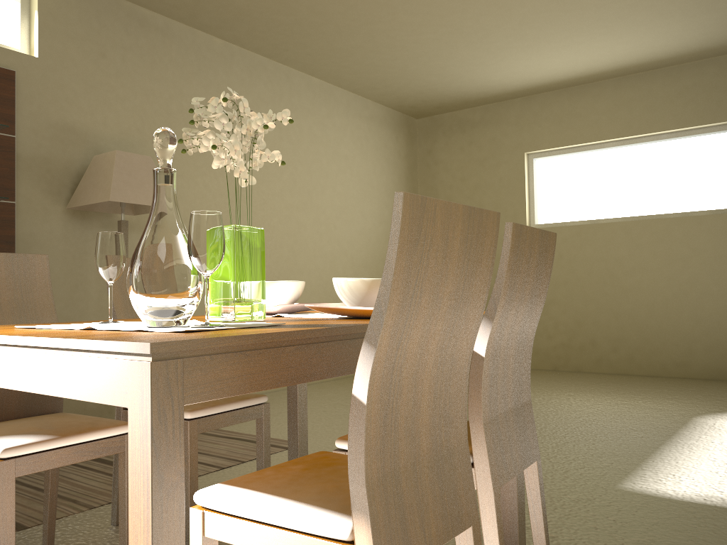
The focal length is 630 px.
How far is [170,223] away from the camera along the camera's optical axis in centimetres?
131

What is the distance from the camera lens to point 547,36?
5.30 metres

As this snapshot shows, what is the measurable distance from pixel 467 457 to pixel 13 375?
0.90 metres

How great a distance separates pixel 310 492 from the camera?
3.90 feet

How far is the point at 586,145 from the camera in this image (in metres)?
6.62

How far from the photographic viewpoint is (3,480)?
1.63 m

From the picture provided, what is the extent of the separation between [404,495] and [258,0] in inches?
168

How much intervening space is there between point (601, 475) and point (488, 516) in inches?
66.0

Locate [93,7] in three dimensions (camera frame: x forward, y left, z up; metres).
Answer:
(4.32, 1.85, 1.82)

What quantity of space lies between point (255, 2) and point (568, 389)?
4.02 m

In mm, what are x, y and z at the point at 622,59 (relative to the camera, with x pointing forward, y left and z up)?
(5858, -2408, 1985)

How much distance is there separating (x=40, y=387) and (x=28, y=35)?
3.75m

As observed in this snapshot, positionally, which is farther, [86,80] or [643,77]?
[643,77]

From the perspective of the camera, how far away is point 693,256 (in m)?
5.93

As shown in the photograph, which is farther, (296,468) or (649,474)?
(649,474)

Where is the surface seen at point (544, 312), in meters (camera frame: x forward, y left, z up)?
(6.76, -1.95, -0.43)

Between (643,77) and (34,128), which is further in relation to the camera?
(643,77)

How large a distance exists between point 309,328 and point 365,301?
0.45 metres

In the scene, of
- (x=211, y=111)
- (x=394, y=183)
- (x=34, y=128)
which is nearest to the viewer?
(x=211, y=111)

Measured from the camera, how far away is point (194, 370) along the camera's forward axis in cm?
100

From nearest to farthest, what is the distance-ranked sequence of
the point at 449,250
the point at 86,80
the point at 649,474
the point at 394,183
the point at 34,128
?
the point at 449,250 < the point at 649,474 < the point at 34,128 < the point at 86,80 < the point at 394,183

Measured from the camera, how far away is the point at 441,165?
297 inches

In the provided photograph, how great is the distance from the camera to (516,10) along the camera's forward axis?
4808 millimetres
